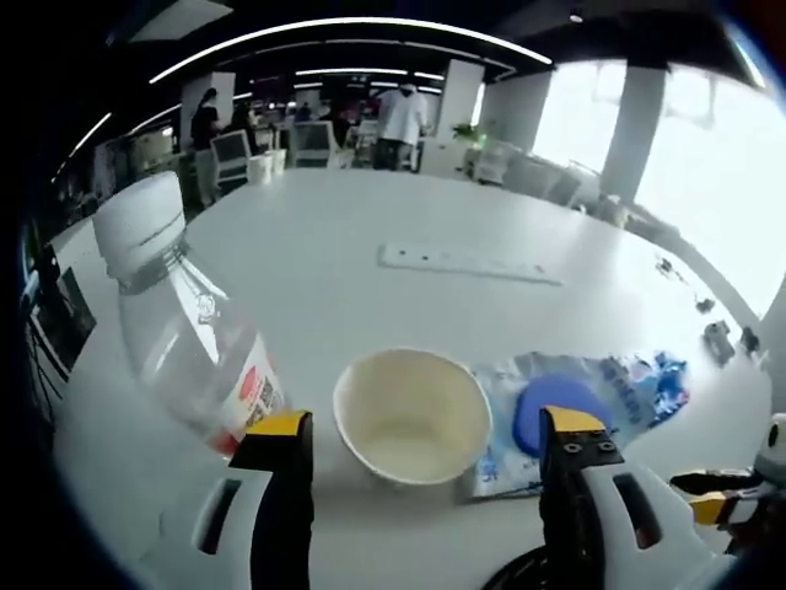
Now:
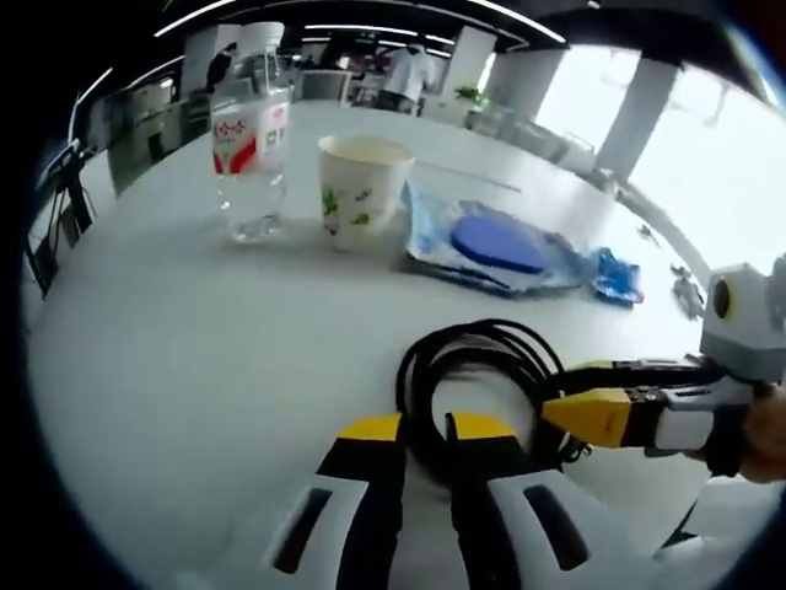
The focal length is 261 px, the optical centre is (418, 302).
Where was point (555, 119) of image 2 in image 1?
[554, 150]
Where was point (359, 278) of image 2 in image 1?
[421, 524]
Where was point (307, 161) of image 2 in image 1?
[311, 291]
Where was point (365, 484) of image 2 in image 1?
on the gripper
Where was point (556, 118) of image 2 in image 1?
[555, 148]
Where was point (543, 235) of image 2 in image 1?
[599, 365]
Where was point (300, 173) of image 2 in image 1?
[305, 322]
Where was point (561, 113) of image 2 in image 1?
[559, 141]
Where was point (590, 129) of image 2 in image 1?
[589, 154]
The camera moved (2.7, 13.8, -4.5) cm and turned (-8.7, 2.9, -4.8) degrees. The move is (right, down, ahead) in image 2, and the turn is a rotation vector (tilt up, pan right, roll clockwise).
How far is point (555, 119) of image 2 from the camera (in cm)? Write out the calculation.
Match in image 1: (554, 150)
Lens distortion: too large to triangulate
Depth ≈ 277.8 cm
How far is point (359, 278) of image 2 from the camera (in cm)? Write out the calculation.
Match in image 1: (421, 524)
Lens distortion: too large to triangulate
Depth ≈ 18.7 cm
